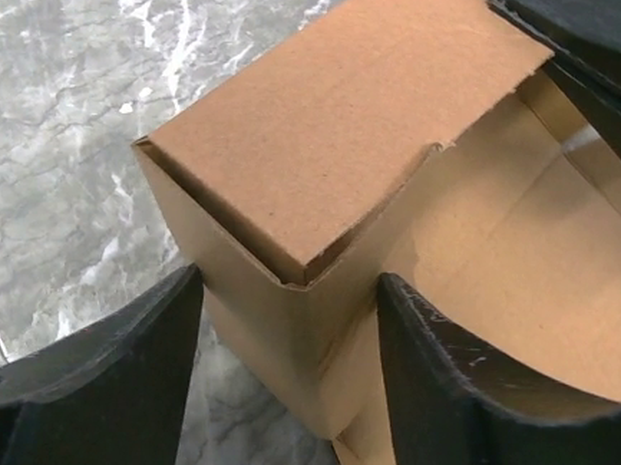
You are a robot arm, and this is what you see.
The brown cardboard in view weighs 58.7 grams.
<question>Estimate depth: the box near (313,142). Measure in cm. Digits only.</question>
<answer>12.2</answer>
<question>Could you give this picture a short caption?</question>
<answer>Black gripper at a cardboard corner</answer>
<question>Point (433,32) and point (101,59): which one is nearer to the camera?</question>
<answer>point (433,32)</answer>
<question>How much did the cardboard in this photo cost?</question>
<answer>The photo can't tell me that.</answer>
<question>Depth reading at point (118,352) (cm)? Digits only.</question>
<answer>9.1</answer>
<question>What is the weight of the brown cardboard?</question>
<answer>58.7 grams</answer>
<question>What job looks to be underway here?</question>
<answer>Folding or handling a cardboard box</answer>
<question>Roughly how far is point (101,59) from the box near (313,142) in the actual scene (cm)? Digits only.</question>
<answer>13.0</answer>
